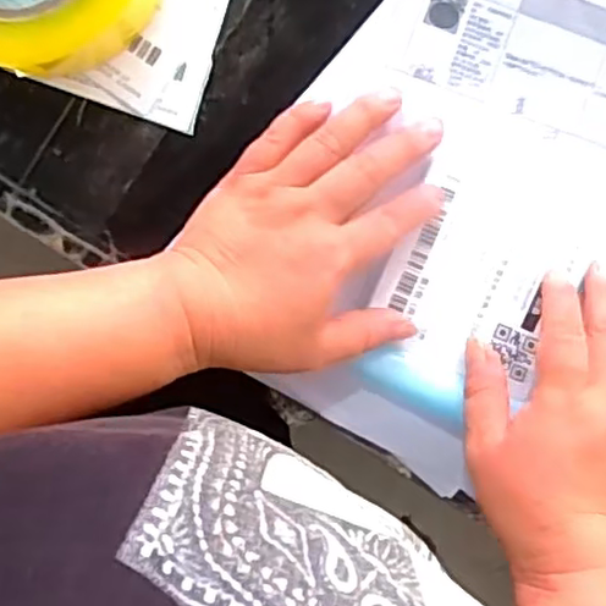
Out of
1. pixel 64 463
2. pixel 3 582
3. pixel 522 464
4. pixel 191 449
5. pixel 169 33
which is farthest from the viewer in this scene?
pixel 169 33

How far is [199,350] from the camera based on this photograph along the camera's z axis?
0.37 metres

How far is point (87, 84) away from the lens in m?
0.41

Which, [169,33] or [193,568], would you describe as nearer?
[193,568]

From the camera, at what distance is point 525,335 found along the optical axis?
0.42m

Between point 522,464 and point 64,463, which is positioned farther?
point 522,464

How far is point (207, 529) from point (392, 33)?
0.28 metres

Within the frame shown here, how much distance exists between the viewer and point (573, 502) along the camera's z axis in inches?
14.23

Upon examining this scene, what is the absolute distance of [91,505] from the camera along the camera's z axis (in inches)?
7.62

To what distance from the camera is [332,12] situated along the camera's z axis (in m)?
0.41

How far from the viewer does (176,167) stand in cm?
42.1

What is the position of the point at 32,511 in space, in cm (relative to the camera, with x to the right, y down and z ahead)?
(-6.0, 4.6, 18.2)

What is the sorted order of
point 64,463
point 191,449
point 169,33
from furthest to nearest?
1. point 169,33
2. point 191,449
3. point 64,463

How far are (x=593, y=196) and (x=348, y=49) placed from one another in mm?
152

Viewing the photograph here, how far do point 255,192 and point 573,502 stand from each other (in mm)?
209

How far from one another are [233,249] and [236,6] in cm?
13.3

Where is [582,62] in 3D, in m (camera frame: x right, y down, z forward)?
(0.146, -0.125, 0.399)

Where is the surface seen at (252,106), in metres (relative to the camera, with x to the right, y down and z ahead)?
(-0.026, -0.104, 0.415)

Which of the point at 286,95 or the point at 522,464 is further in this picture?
the point at 286,95

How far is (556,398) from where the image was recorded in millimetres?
368

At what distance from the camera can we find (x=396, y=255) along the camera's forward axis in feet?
1.37

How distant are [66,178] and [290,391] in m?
0.17

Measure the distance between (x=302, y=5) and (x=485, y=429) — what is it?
236 mm
